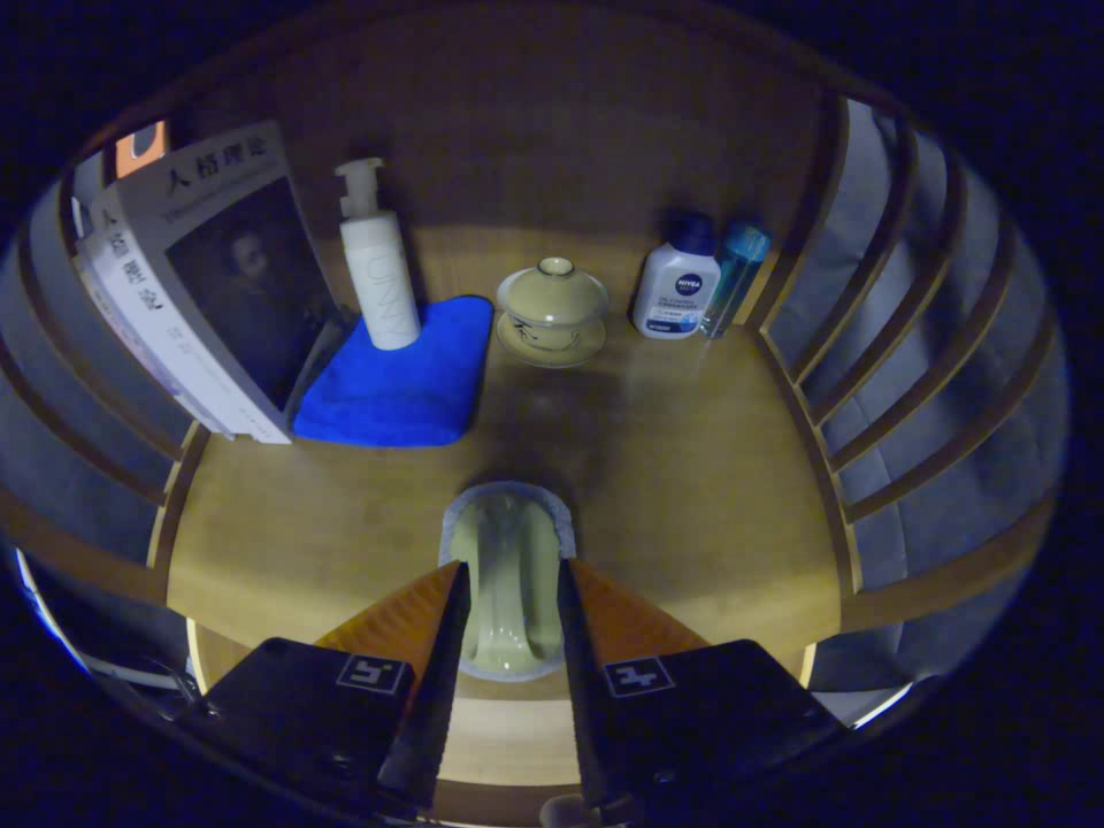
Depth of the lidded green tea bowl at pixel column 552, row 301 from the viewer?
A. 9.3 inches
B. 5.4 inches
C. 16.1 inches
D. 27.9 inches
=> A.
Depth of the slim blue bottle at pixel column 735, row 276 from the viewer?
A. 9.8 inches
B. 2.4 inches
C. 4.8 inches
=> A.
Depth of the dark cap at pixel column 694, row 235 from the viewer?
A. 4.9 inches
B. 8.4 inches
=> B.
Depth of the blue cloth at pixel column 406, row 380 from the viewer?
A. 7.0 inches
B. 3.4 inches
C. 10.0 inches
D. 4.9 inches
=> C.
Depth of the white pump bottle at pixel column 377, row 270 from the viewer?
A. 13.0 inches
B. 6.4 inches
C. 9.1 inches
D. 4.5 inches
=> C.
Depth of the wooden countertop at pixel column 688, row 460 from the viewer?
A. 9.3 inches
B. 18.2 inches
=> A.
